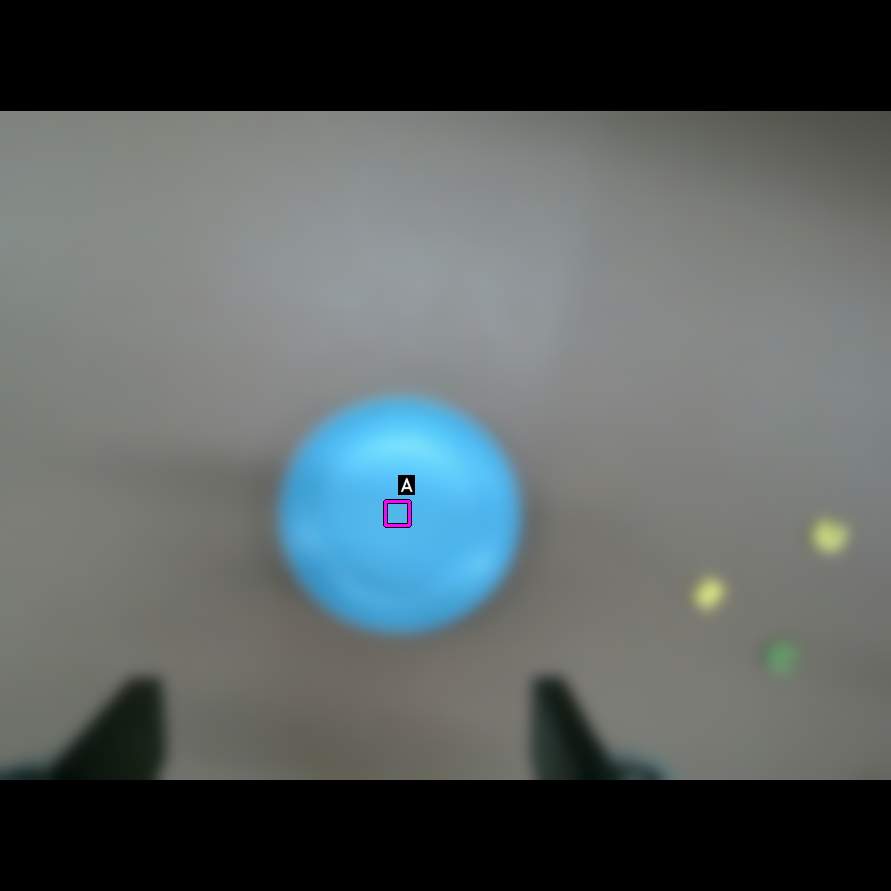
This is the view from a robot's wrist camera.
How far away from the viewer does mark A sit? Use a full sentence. In camera coordinates, mark A has a depth of 53.6 cm.
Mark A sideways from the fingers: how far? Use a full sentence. To be in line with mark A, the fingertips should slide 1.7 cm to the right.
